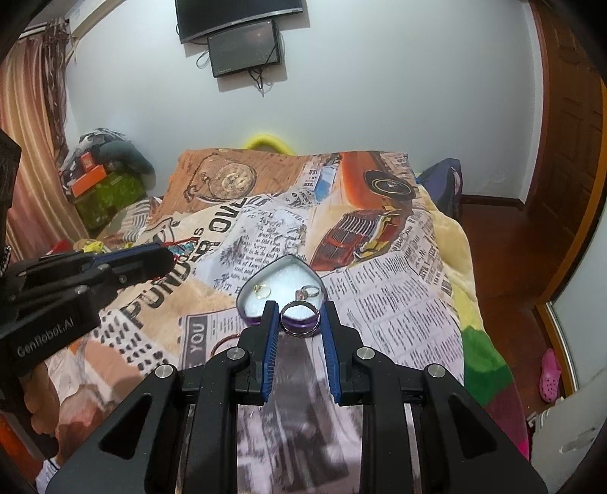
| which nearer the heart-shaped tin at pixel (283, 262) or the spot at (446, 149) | the heart-shaped tin at pixel (283, 262) |
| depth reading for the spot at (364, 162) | 25.6 in |
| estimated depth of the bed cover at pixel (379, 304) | 9.9 in |
